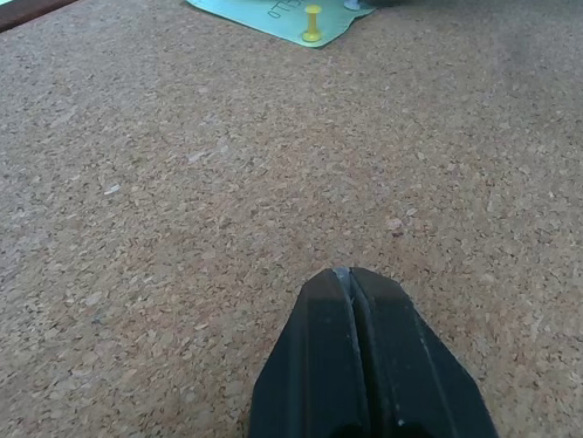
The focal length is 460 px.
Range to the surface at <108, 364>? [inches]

3.7 in.

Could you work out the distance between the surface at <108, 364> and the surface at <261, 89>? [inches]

Close to 4.2 in.

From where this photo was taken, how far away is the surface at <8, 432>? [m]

I'd estimate 0.086 m.

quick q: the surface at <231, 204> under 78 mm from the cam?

no

